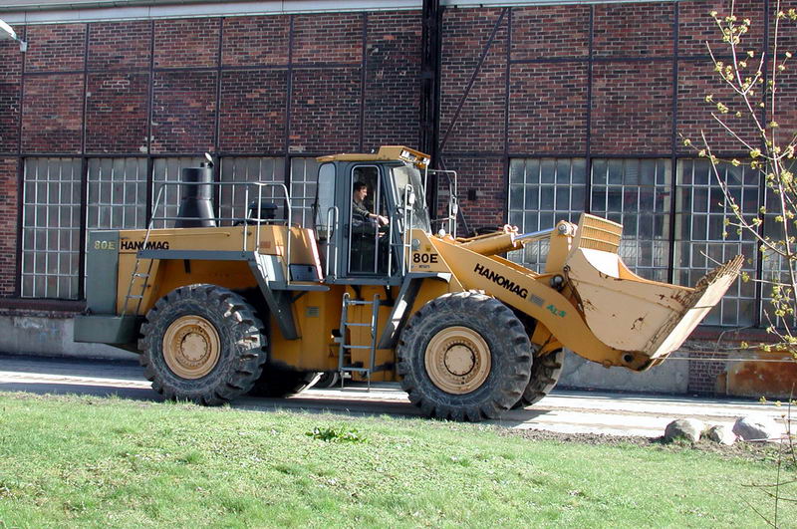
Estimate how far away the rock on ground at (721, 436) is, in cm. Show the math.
Opposite edges: (706, 432), (737, 437)
Actual span ≈ 33.7 cm
Span in the image = √((737 − 706)² + (437 − 432)²) = 31 px
Focal length ≈ 1030 px
Depth = focal length × actual span / span in the image = 1030 × 33.7 / 31 = 1119.7 cm
